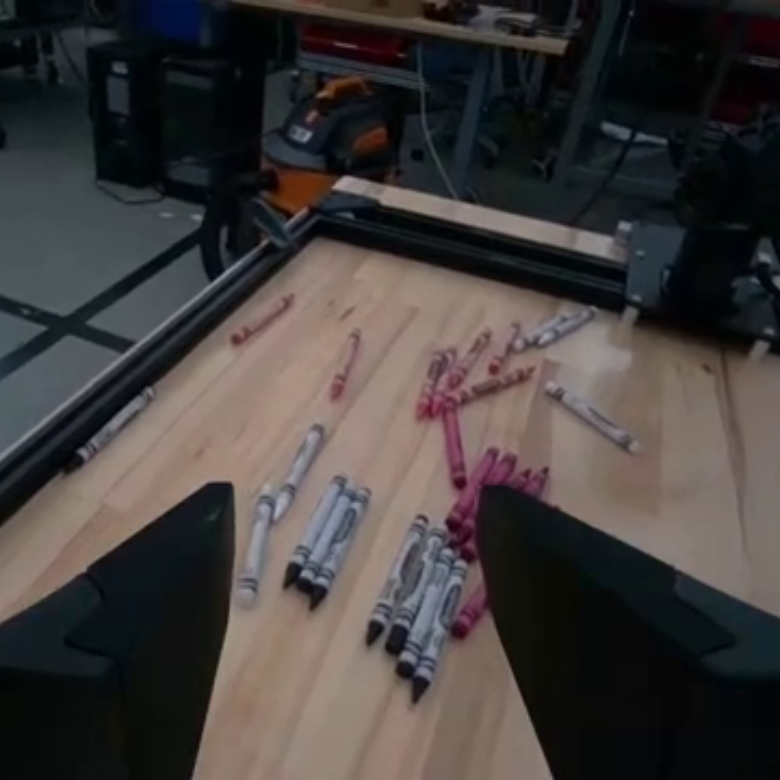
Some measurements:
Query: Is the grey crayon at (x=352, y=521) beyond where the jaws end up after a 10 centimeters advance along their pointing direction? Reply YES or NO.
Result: YES.
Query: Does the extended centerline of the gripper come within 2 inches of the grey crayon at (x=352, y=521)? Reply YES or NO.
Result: NO.
